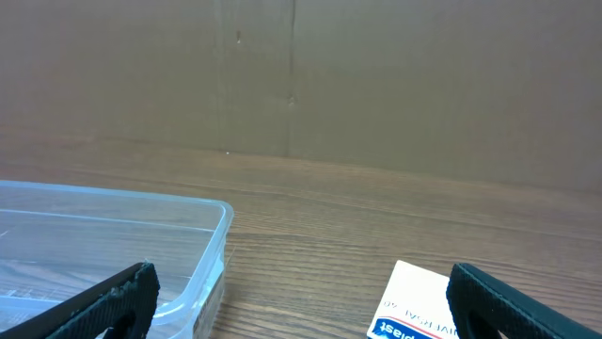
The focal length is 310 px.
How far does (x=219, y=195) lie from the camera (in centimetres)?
49.5

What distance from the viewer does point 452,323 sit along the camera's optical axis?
257 millimetres

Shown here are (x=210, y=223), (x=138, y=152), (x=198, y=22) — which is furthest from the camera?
(x=138, y=152)

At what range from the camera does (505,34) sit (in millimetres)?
485

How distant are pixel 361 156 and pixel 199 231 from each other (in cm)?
39.3

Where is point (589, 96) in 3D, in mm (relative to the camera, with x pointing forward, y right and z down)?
(504, 484, -119)

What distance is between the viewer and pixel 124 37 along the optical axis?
58.5cm

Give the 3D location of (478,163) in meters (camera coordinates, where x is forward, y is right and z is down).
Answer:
(0.582, 0.346, -0.009)

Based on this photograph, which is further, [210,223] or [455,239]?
[455,239]

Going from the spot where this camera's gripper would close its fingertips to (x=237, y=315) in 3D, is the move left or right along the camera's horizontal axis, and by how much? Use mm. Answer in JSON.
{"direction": "left", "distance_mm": 59}

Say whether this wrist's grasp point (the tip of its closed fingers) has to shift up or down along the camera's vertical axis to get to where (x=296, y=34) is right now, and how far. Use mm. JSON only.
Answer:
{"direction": "up", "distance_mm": 270}

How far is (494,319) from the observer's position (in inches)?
2.85

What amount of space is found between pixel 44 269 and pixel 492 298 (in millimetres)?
422

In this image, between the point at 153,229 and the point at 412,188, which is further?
the point at 412,188

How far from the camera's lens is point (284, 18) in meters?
0.527

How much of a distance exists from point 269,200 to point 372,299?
0.226 m

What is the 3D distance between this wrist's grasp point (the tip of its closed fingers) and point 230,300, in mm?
248

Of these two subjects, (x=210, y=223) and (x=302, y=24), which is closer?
(x=210, y=223)

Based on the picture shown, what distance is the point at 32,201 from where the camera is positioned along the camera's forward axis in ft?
1.036

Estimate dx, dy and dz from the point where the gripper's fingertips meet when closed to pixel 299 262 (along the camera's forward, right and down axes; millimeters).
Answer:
(271, 2, 78)

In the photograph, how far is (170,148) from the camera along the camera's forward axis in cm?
65.8

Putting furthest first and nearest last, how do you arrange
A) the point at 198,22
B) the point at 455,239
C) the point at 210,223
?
the point at 198,22 → the point at 455,239 → the point at 210,223

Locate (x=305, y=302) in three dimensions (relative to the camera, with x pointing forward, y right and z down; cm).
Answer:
(31.4, 0.7, 13.9)

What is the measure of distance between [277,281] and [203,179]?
26.8 cm

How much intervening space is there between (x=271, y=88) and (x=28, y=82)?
544mm

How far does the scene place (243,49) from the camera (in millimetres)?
561

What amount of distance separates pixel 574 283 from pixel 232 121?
0.580 m
